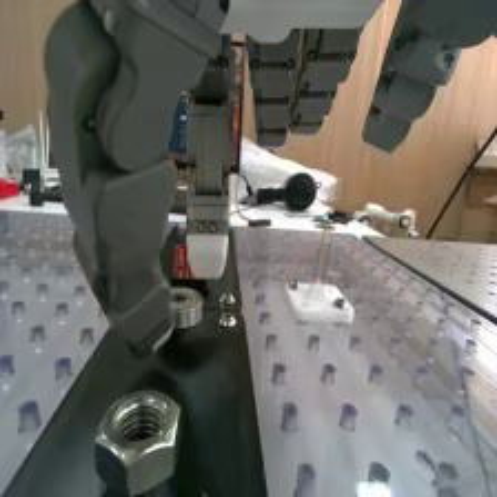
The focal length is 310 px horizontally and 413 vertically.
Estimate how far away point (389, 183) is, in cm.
260.7
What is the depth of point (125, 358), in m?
0.128
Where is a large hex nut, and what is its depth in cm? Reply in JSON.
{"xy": [136, 442], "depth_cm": 7.0}
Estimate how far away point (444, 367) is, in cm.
15.8
